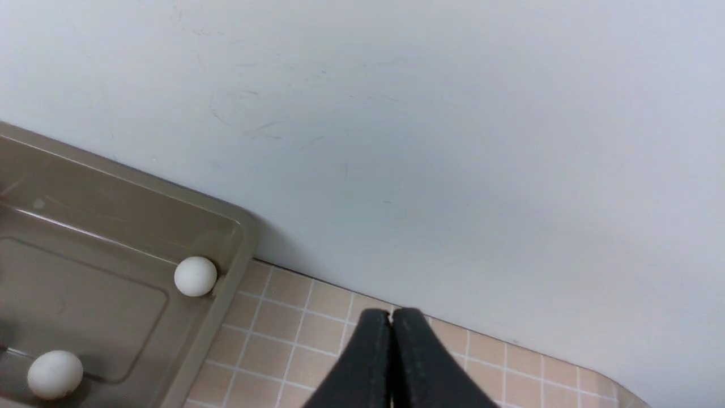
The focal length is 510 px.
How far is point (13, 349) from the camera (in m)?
0.452
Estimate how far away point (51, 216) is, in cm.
52.3
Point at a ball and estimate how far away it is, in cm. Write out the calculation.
Position in the image: (195, 275)
Edge pixels: (174, 276), (216, 276)
Size in pixels = 216 - 174 = 42 px
Real size ~ 3.9 cm
Distance from the camera = focal length * real size / size in pixels = 510 * 3.9 / 42 = 47.4 cm
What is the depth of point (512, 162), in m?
0.391
